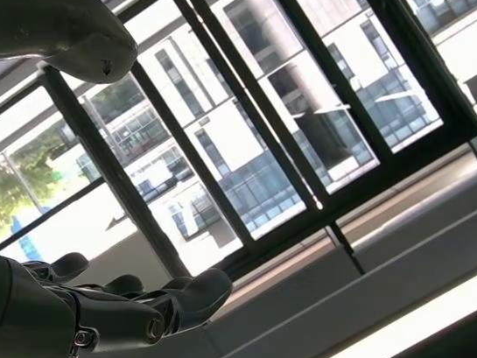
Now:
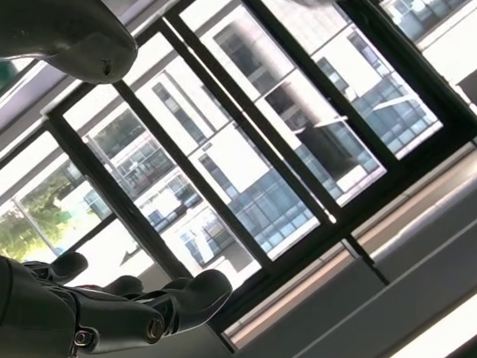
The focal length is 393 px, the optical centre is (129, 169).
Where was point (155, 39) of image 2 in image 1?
[163, 2]
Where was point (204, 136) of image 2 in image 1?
[202, 111]
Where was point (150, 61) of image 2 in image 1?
[155, 26]
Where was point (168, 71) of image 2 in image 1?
[173, 38]
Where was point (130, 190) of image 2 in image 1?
[123, 157]
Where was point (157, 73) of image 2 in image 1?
[162, 38]
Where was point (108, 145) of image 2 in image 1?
[104, 109]
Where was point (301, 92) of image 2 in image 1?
[306, 76]
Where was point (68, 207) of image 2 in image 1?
[60, 168]
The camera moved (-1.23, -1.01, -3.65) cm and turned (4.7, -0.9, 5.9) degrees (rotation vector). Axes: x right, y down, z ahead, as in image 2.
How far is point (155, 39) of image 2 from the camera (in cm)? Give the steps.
Match in image 1: (163, 2)
Lens distortion: small
With the camera's turn undone = (163, 2) rotated by (-4.7, 0.9, -5.9) degrees = (153, 36)
Parallax in y = 36 - 39 = -3 px, too small to triangulate
Depth by eye: about 307.4 cm
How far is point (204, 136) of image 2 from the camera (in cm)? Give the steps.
Match in image 1: (202, 111)
Lens distortion: small
With the camera's turn undone = (202, 111) rotated by (-4.7, 0.9, -5.9) degrees = (203, 136)
Parallax in x = 203 - 204 = -1 px, too small to triangulate
Depth by eye: about 304.1 cm
